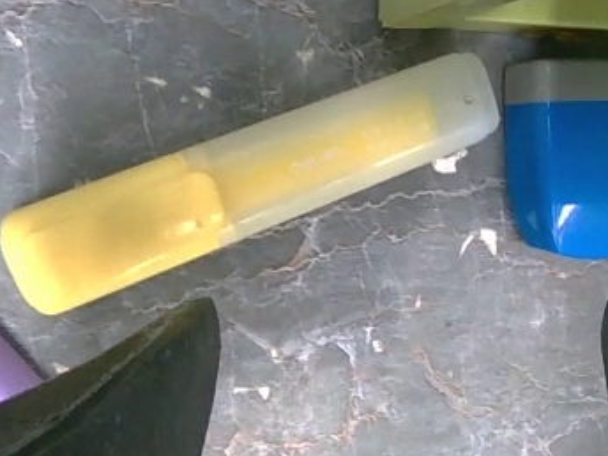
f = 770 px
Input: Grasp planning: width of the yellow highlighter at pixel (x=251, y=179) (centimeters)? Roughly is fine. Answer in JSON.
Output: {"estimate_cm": 2}
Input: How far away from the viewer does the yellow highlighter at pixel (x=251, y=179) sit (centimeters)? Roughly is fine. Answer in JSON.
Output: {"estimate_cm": 17}
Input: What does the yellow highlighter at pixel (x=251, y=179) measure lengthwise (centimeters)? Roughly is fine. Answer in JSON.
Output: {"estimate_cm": 12}
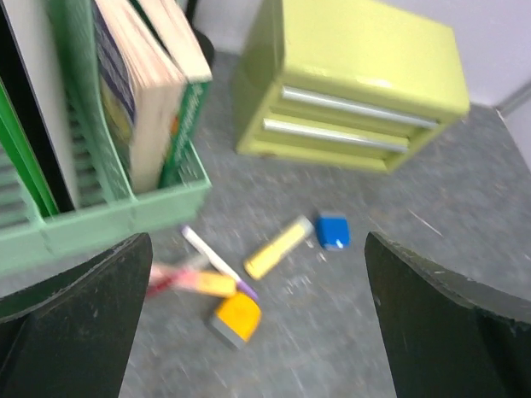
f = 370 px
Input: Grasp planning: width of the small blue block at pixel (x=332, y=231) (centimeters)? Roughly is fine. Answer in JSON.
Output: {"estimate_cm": 5}
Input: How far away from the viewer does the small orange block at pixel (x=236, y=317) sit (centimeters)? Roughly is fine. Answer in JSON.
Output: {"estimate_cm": 41}
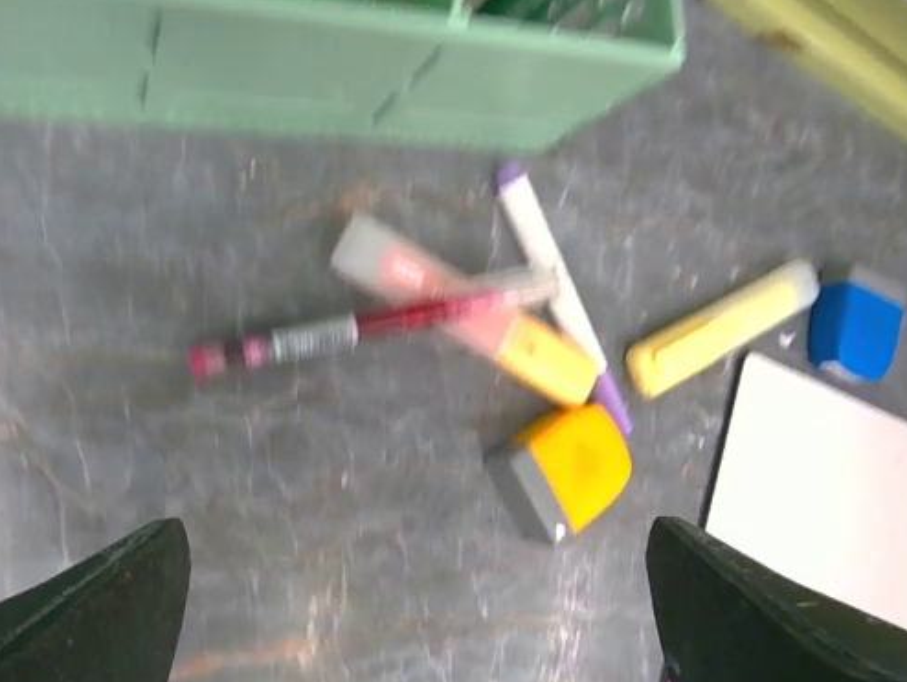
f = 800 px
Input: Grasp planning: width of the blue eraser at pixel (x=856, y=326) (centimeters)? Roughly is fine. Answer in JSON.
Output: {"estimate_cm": 5}
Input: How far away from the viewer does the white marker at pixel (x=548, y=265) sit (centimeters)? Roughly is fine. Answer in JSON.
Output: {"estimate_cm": 33}
